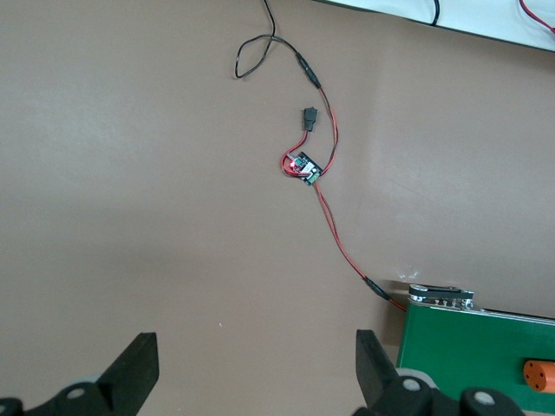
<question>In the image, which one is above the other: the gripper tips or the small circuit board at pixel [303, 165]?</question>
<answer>the small circuit board at pixel [303, 165]</answer>
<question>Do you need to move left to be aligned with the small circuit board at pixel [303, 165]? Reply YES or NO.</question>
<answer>NO</answer>
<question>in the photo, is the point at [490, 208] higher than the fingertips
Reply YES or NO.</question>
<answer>YES</answer>
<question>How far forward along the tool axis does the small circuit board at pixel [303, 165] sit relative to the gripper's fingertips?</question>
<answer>16.2 inches</answer>
